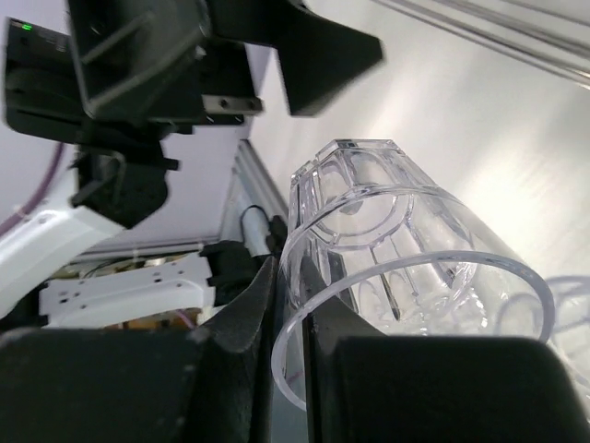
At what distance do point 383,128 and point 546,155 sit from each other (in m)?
0.169

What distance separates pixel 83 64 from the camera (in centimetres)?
16.0

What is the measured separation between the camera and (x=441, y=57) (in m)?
0.325

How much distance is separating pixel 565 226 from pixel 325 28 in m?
0.210

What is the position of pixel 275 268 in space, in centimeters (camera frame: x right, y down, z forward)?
(-0.8, 1.7, 12.9)

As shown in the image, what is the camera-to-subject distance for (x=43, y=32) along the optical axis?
0.224 metres

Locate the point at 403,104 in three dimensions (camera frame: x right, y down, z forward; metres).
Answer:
(0.109, -0.119, 0.367)

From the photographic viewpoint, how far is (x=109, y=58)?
0.162 m

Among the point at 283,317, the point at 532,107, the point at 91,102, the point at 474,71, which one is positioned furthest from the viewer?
the point at 474,71

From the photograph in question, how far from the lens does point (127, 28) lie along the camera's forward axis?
0.152 metres

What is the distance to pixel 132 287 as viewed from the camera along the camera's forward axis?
44.6cm

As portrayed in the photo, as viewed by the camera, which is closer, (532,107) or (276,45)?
(276,45)

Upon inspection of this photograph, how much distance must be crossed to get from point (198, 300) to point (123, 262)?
14.10 inches

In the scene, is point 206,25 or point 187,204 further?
point 187,204

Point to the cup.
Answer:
[396,257]

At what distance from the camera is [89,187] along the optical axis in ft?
0.975

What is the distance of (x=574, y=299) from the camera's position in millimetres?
247

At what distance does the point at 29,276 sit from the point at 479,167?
1.381 feet
